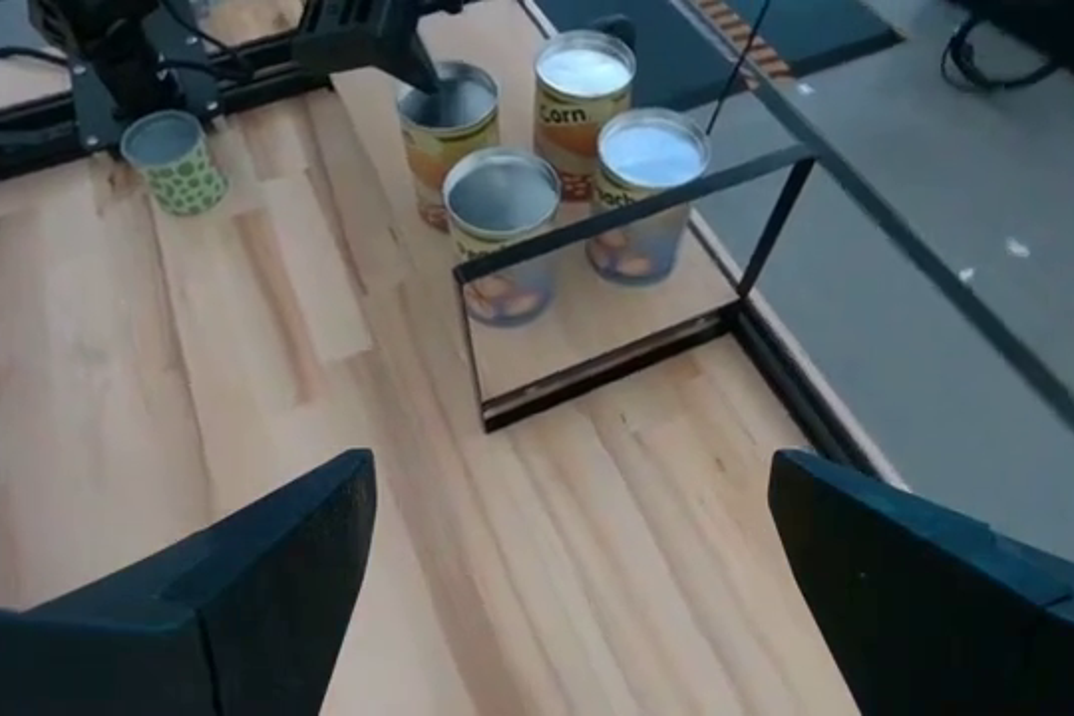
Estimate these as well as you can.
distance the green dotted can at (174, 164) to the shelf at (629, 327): 38.2 cm
